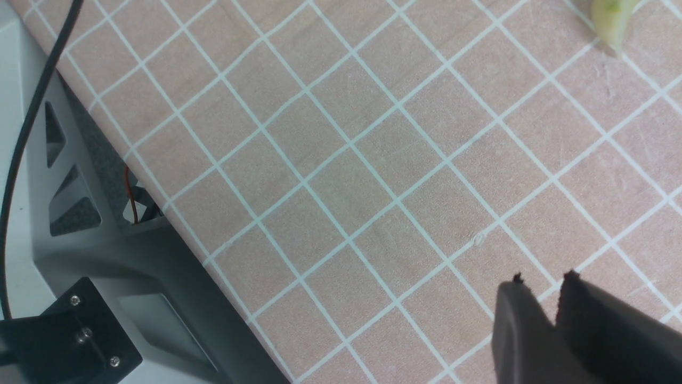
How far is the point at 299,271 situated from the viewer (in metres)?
0.31

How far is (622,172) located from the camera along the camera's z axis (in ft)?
0.93

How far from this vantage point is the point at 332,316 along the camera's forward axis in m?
0.30

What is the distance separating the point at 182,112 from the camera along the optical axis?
1.112ft

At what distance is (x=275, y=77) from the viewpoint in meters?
0.33

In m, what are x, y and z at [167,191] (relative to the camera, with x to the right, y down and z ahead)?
(-0.126, -0.007, 0.332)

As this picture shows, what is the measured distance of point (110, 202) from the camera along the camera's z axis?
21.85 inches

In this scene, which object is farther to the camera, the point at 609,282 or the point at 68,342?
the point at 68,342

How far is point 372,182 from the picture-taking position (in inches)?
12.14

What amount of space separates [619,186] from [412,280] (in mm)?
132

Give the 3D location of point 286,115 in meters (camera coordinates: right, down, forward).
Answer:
(-0.043, -0.057, 0.324)

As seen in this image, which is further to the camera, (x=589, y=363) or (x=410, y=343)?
(x=410, y=343)

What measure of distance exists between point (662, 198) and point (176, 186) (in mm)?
302

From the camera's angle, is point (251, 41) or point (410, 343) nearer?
point (410, 343)

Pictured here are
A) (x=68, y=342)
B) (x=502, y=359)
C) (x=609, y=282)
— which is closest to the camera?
(x=502, y=359)

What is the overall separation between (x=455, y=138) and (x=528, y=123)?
44 millimetres

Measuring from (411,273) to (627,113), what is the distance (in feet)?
0.52

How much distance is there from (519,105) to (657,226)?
10.4 cm

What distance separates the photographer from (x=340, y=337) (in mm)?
298

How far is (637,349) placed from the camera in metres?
0.08

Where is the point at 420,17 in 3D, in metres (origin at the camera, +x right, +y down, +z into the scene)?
(0.046, -0.120, 0.317)

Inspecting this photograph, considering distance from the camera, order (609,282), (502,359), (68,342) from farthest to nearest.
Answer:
1. (68,342)
2. (609,282)
3. (502,359)

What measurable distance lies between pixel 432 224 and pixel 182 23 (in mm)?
228
